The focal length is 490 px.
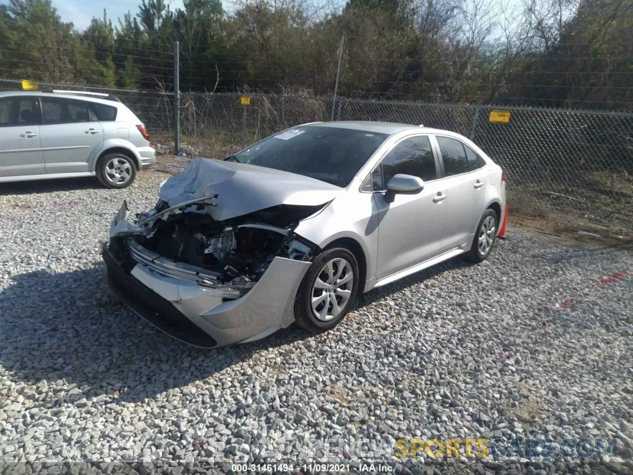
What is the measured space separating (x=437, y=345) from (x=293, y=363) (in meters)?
1.19

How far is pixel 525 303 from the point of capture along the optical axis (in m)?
4.89

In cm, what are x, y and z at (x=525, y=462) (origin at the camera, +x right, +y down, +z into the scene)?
(118, 127, 279)

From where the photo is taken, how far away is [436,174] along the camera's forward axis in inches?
197

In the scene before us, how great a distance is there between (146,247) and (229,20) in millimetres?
17332

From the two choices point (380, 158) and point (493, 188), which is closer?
point (380, 158)

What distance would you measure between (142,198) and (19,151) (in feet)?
6.32

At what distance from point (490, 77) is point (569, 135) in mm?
4048

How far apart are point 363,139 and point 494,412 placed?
2674 mm

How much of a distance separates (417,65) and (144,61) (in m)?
10.1

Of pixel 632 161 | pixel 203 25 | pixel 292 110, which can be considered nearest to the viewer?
pixel 632 161

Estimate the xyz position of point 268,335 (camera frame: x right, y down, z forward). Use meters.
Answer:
(-0.37, 0.76, 3.80)

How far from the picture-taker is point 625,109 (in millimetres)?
10539

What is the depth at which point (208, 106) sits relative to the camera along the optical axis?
13.4 m

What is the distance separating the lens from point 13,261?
16.4ft

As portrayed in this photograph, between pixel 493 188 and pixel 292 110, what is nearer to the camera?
pixel 493 188

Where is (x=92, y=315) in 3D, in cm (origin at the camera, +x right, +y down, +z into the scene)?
(-183, 64, 402)

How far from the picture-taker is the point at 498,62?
12.9 metres

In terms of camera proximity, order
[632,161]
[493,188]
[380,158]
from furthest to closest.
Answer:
[632,161]
[493,188]
[380,158]

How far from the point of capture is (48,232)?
6.03 m

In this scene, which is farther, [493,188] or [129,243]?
[493,188]

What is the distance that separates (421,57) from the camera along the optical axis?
14.3 m

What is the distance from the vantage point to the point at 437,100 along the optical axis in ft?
45.5
